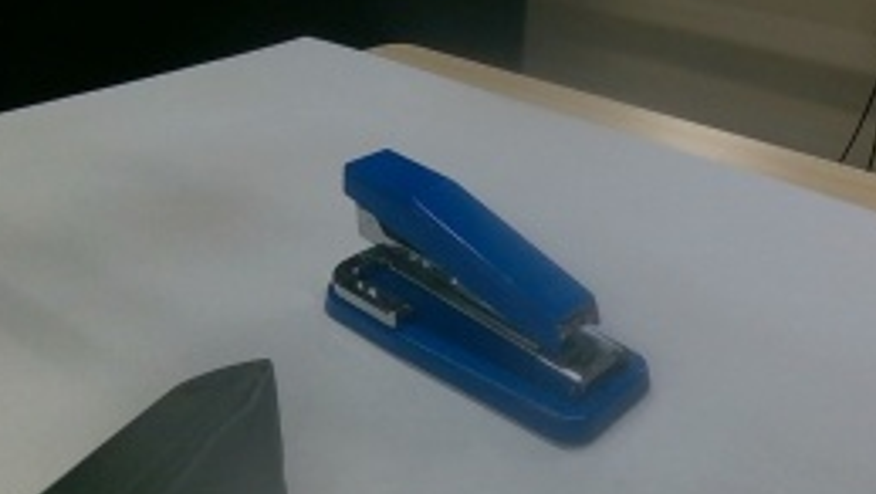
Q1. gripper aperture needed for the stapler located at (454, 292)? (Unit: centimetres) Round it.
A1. approximately 6 centimetres

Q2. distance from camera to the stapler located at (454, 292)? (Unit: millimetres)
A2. approximately 273 millimetres

